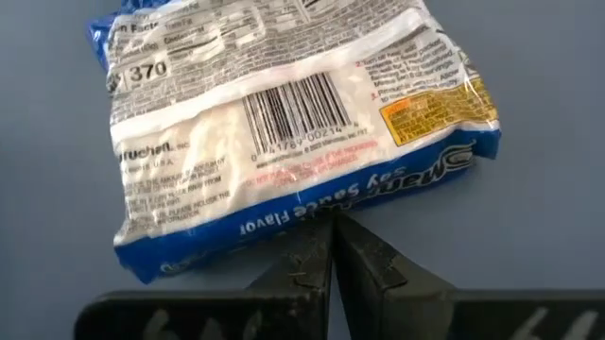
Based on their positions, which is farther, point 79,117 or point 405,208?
point 79,117

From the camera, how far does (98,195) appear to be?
0.120 m

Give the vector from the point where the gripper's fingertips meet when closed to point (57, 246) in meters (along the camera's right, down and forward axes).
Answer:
(-0.105, 0.009, 0.006)

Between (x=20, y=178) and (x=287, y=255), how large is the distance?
0.416 feet

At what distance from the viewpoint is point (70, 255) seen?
0.373 feet

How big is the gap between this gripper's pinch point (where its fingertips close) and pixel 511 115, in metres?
0.080

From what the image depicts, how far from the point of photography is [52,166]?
12.6 centimetres

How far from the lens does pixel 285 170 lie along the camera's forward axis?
86 millimetres

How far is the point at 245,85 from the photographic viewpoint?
95mm

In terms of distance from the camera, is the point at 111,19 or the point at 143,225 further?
the point at 111,19

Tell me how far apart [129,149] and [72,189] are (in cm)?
5.3

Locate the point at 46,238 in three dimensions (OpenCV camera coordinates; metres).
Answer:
(-0.100, 0.025, 0.117)

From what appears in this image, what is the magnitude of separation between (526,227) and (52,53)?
0.215 metres

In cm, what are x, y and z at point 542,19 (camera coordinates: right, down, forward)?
(10.0, -6.5, 12.8)

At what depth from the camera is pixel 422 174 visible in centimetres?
9.4

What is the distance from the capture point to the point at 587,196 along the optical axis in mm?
105

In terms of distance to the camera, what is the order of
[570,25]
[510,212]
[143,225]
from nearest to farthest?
[143,225] → [510,212] → [570,25]

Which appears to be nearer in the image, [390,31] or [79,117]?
[390,31]

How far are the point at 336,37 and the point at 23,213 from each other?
0.138 metres

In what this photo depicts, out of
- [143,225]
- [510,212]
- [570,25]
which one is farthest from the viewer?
[570,25]

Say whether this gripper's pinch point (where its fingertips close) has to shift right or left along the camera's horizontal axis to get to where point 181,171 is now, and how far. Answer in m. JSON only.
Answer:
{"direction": "left", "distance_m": 0.046}

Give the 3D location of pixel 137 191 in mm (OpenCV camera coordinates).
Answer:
(-48, 5, 88)

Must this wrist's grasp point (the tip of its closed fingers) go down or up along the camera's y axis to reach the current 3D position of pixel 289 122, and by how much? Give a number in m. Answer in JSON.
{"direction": "up", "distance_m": 0.034}

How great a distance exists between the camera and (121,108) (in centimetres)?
9.7

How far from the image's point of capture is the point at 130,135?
0.092 m

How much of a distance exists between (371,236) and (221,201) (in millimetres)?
43

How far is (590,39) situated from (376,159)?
11.4 centimetres
